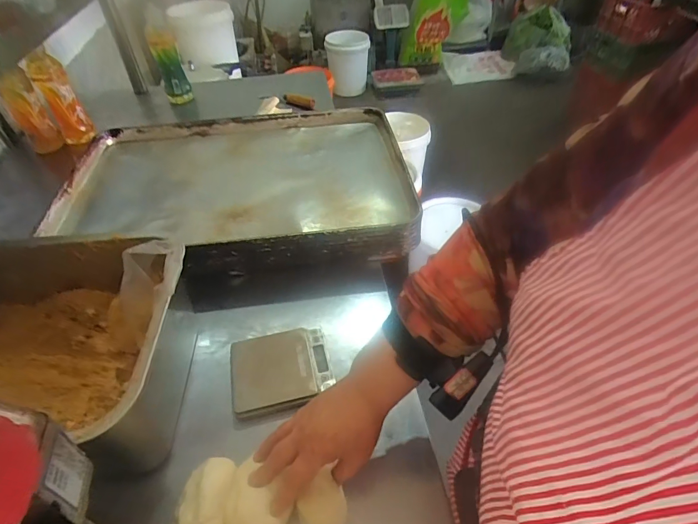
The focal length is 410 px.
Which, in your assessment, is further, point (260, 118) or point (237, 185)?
point (260, 118)

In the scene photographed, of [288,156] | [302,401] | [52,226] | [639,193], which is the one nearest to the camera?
[639,193]

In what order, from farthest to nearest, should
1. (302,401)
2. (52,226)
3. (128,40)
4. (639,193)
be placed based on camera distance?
(128,40) > (52,226) > (302,401) > (639,193)

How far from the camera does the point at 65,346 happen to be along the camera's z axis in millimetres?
512

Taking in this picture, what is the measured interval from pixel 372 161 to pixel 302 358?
402 mm

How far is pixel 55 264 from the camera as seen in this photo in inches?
20.24

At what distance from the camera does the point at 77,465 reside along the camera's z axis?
0.269m

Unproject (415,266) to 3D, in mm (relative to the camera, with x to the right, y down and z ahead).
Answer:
(227, 16, 1382)

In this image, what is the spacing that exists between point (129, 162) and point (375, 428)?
725 millimetres

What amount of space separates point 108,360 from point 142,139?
1.809ft

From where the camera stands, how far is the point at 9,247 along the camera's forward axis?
0.494 metres

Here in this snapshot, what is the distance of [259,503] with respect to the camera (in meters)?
0.395

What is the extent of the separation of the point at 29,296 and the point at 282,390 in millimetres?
359

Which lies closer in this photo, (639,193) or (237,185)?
(639,193)

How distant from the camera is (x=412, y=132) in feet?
6.832

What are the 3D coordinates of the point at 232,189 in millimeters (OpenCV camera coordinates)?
(-205, -127, 715)

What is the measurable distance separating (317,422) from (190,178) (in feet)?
1.858

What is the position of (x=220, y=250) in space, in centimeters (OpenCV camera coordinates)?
(-18.9, -1.7, 60.0)

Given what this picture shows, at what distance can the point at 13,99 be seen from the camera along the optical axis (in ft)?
2.824

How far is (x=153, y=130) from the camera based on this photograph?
0.864 metres

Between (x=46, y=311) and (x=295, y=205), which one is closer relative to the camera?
(x=46, y=311)

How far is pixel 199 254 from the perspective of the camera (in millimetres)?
599

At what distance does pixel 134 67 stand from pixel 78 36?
40.9cm
